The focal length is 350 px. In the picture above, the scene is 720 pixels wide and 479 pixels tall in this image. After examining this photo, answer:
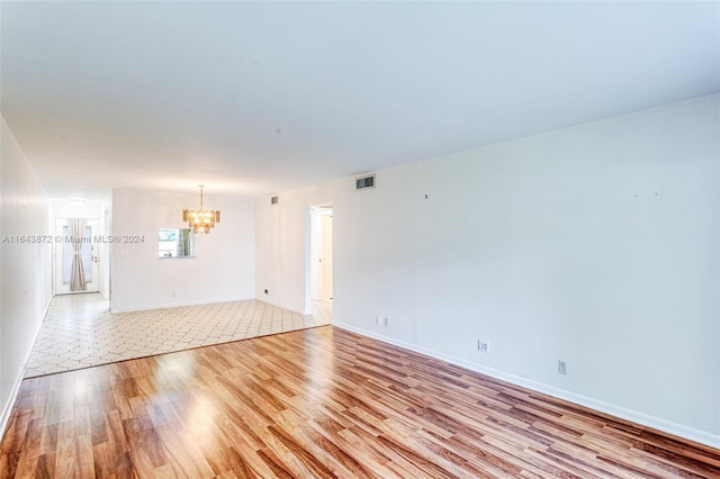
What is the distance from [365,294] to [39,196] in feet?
19.0

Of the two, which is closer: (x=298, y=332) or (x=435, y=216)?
(x=435, y=216)

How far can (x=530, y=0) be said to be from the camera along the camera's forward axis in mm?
1575

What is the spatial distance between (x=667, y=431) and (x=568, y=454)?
3.25 ft

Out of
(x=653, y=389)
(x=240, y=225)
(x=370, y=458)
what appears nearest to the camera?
(x=370, y=458)

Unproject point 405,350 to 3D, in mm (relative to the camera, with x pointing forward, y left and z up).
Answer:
(4770, -622, -1513)

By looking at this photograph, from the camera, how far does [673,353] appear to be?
2766 mm

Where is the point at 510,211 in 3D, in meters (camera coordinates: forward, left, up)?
(3.74, -1.61, 0.30)

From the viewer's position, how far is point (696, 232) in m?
2.68

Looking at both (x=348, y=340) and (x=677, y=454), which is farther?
(x=348, y=340)

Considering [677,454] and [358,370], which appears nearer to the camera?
[677,454]

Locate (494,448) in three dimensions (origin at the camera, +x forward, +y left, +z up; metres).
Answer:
(2.55, -0.98, -1.52)

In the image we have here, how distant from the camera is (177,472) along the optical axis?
224cm

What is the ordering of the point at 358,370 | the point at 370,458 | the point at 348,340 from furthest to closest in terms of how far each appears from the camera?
the point at 348,340 > the point at 358,370 > the point at 370,458

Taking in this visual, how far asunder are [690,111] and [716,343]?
177cm

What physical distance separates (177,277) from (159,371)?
13.8 ft

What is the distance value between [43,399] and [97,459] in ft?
4.85

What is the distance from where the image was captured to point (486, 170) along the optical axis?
155 inches

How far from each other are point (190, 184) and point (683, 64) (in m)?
6.71

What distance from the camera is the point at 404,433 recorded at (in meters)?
2.72

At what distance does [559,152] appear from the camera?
3.39 metres

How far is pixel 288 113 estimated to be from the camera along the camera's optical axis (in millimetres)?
2883

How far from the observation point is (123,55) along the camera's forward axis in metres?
1.98
